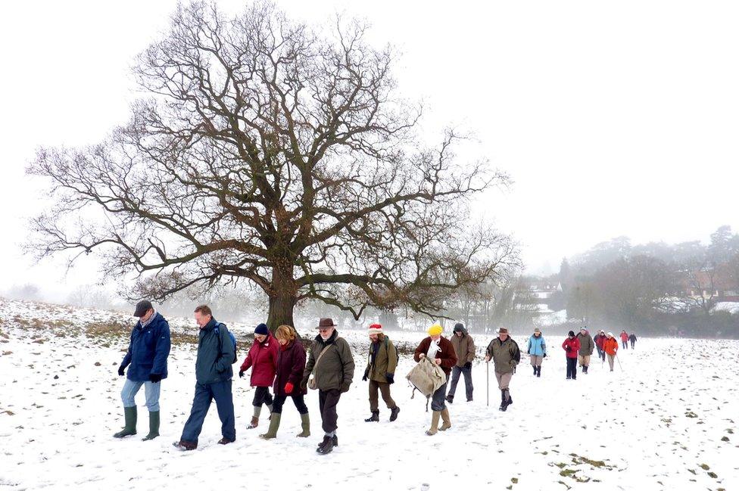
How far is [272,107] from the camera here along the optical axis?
19766mm

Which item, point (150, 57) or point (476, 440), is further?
point (150, 57)

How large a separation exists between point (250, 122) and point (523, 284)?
65.4m

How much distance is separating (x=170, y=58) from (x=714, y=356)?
3560 cm

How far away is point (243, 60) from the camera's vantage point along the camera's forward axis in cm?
1952

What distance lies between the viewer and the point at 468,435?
7.47 m

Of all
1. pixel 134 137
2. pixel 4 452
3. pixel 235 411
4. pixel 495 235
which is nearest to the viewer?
pixel 4 452

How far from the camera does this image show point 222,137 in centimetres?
1791

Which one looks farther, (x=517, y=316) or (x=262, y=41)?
(x=517, y=316)

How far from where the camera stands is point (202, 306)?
632cm

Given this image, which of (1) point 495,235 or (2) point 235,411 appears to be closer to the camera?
(2) point 235,411

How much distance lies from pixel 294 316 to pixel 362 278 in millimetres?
61593

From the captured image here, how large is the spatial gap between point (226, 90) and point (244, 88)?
2.87ft

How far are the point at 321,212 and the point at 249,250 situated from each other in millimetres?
3619

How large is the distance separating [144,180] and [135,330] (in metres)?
12.8

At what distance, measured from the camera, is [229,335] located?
6.51m

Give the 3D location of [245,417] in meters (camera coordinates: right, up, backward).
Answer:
(-2.52, -3.52, -8.49)

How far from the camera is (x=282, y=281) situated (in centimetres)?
1692

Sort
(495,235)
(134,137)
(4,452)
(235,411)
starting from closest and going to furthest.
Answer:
(4,452)
(235,411)
(134,137)
(495,235)

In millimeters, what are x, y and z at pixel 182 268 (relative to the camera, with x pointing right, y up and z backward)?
(-9039, -1096, -20109)

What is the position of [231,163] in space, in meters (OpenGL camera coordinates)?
(-5.72, 3.39, -17.27)

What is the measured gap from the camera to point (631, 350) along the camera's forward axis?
3416 centimetres

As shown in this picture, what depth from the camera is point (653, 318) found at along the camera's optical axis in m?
70.2
